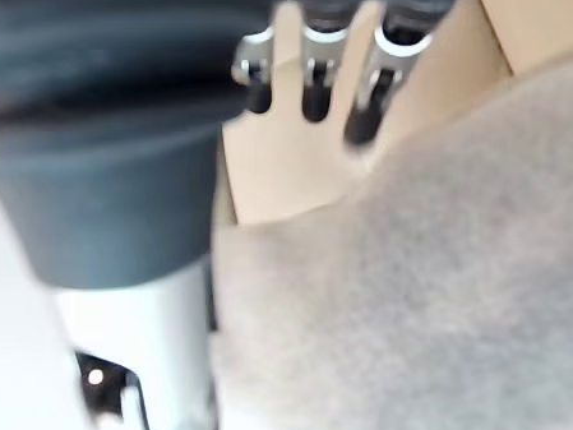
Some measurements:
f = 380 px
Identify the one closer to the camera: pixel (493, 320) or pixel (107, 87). Pixel (107, 87).
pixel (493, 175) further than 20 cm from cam No.
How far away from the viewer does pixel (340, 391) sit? About 11.2 cm.
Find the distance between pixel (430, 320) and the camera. About 11.3 cm.
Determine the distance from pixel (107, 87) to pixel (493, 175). About 11.0 cm.
